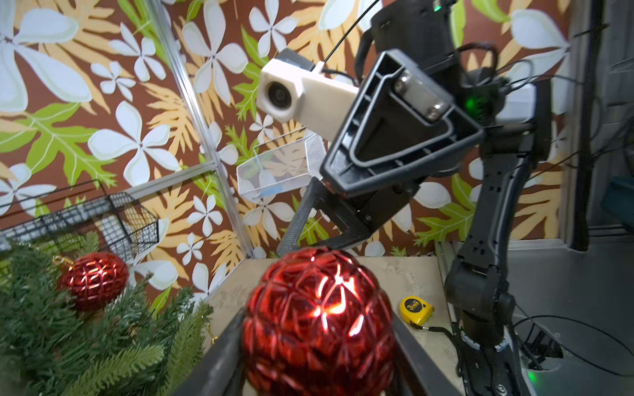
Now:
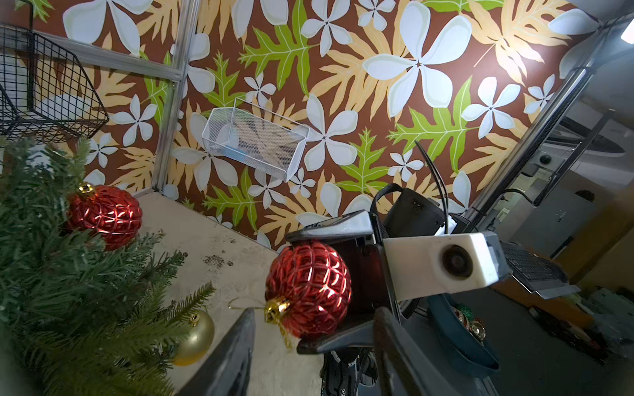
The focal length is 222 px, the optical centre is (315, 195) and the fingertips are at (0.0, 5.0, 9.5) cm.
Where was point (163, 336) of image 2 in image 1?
[134, 360]
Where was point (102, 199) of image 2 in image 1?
[77, 264]
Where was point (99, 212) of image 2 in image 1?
[75, 270]
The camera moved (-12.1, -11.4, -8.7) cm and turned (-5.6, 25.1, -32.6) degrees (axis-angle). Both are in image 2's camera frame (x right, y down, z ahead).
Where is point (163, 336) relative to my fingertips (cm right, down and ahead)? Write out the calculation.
Match in image 1: (134, 360)
Lens distortion: small
Corrected for the turn = (134, 360) rotated by (5.6, -25.1, 32.6) degrees = (-264, 198)
Disparity in x = -264 − 163 = -427 px
Pixels from centre = -264 − 315 = -579 px
Depth = (focal length × move right − pixels from centre × move ahead) ÷ disparity = (222 × (-12.1) − (-579) × (-8.7)) ÷ (-427) = (-2686.2 − 5037.3) ÷ (-427) = -7723.5 ÷ (-427) = 18.1 cm
Right of the camera ≈ -12.4 cm
Down from the camera ≈ 10.8 cm
Offset = (right, down, depth) − fingertips = (-12.4, 10.8, 18.1) − (0.0, 5.0, 9.5) = (-12.4, 5.8, 8.6) cm
Is that point where the fingertips would close? no
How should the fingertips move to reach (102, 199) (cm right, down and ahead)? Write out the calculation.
Match in image 1: (77, 264)
Lens distortion: small
Corrected for the turn = (77, 264) rotated by (5.6, -25.1, 32.6) degrees = (-372, -51)
Disparity in x = -372 − 102 = -474 px
Pixels from centre = -372 − 315 = -687 px
Depth = (focal length × move right − pixels from centre × move ahead) ÷ disparity = (222 × (-12.1) − (-687) × (-8.7)) ÷ (-474) = (-2686.2 − 5976.9) ÷ (-474) = -8663.1 ÷ (-474) = 18.3 cm
Right of the camera = (x − centre x) × depth ÷ focal length = (102 − 315) × 18.3 ÷ 222 = -17.6 cm
Down from the camera = (y − centre y) × depth ÷ focal length = (199 − 195) × 18.3 ÷ 222 = 0.3 cm
Offset = (right, down, depth) − fingertips = (-17.6, 0.3, 18.3) − (0.0, 5.0, 9.5) = (-17.6, -4.7, 8.8) cm
Is that point where the fingertips would close? no
